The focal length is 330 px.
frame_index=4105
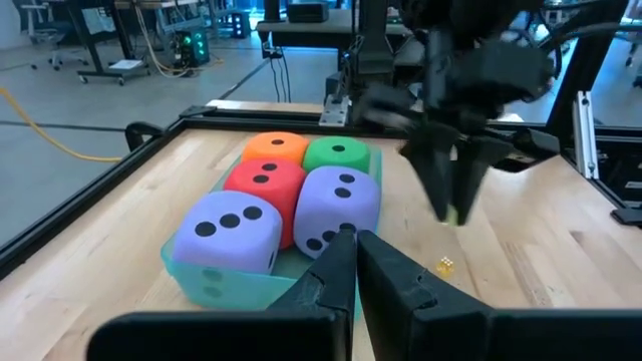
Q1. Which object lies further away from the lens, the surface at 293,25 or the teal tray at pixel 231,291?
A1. The surface at 293,25

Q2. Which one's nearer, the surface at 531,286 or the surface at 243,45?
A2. The surface at 531,286

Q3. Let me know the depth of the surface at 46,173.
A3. 2110 mm

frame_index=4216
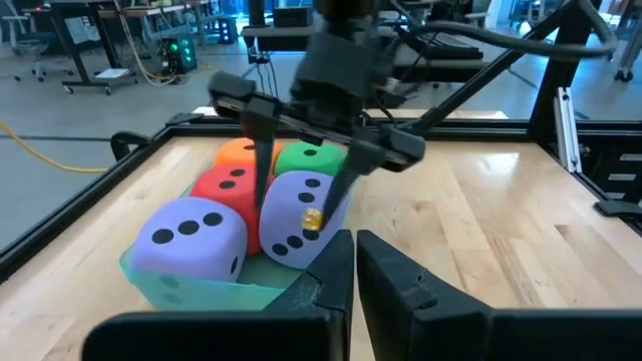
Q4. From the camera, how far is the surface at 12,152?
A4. 2503 mm

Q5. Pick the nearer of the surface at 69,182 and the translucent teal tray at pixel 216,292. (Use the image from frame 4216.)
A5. The translucent teal tray at pixel 216,292

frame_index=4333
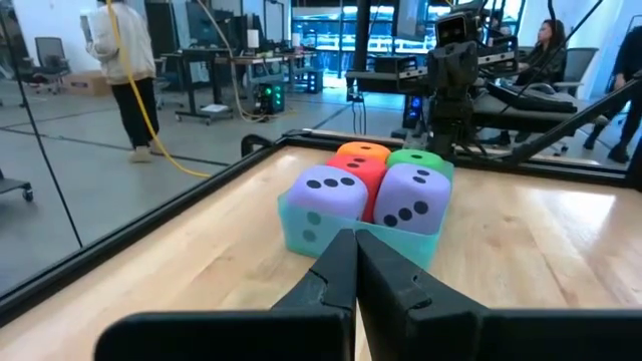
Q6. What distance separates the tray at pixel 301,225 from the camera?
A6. 369 mm

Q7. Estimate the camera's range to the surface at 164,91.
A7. 5518 mm

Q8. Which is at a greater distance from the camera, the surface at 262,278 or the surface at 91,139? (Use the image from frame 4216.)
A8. The surface at 91,139

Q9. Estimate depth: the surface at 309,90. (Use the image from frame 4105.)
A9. 3180 mm

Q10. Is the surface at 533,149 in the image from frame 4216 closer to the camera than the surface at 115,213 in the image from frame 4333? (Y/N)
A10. Y

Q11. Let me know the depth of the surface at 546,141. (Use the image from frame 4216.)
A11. 599 mm

